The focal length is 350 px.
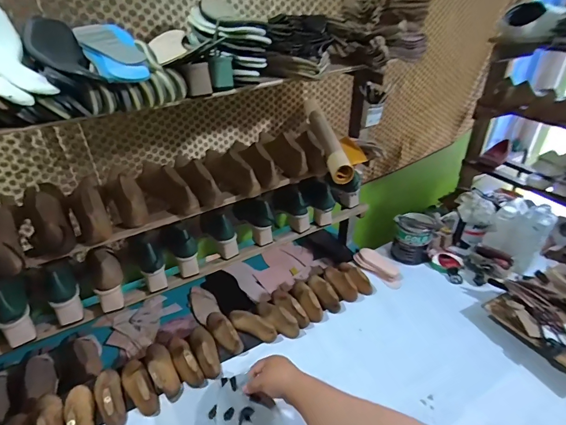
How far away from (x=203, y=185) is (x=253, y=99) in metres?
0.475

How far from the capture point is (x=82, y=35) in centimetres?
64.5

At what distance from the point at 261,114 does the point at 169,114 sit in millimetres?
313

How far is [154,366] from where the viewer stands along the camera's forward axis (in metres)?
0.737

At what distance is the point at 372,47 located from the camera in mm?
819

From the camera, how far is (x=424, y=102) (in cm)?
164.6

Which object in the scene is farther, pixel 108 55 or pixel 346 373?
pixel 346 373

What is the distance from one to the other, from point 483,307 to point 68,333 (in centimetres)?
118.0

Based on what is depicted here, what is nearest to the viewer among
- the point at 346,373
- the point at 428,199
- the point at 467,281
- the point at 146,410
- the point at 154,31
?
the point at 146,410

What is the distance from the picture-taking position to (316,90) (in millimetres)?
1263

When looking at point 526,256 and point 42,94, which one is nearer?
point 42,94

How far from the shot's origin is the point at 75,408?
2.207 ft

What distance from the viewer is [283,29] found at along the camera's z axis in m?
0.719

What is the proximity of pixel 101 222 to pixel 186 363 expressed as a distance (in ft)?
1.148

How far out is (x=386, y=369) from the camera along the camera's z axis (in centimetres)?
81.4

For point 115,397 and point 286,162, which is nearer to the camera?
point 115,397

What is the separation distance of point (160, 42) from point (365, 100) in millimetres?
591

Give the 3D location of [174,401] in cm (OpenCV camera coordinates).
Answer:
(-23.3, 40.6, 74.2)

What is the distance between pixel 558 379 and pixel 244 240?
40.04 inches

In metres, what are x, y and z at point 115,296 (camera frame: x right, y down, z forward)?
(-0.379, 0.190, 0.782)

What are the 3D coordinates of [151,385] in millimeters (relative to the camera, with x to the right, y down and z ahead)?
(-276, 363, 727)

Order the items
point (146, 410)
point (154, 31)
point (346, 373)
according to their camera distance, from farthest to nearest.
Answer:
1. point (154, 31)
2. point (346, 373)
3. point (146, 410)

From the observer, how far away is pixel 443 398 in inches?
29.28
